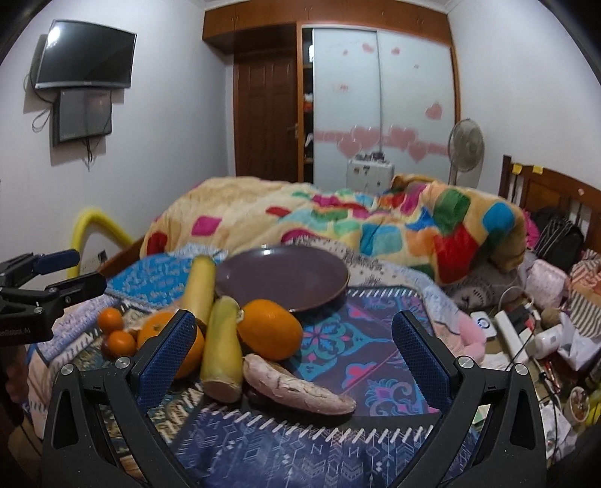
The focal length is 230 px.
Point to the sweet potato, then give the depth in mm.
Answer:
(297, 385), 142 mm

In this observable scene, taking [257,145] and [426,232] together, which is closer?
[426,232]

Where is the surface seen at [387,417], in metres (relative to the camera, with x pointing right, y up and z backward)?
(0.076, -0.136, -0.140)

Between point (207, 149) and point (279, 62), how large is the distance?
138.9 centimetres

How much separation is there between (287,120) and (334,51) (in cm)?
104.1

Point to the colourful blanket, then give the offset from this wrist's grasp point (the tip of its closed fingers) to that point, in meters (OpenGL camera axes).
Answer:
[338,225], offset (0.127, 0.103, -0.525)

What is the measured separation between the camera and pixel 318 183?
6.912 ft

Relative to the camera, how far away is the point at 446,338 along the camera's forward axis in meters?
0.39

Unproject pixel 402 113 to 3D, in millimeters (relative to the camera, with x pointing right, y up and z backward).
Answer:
(983, 1222, -1667)

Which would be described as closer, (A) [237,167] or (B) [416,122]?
(B) [416,122]

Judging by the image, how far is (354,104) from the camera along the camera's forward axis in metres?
1.74

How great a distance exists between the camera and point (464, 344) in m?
0.37

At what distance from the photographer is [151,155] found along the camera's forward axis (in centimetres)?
140.4

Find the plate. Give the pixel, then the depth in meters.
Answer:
(282, 278), 0.344 meters

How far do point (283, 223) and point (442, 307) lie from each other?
0.44m

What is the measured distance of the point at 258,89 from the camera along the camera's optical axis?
230.3 cm

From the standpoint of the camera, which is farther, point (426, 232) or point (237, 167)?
point (237, 167)

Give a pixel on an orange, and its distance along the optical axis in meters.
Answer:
(269, 329), 0.186 meters

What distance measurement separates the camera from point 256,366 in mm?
161

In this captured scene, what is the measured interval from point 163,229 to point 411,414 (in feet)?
2.70

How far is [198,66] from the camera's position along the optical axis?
167.6 centimetres
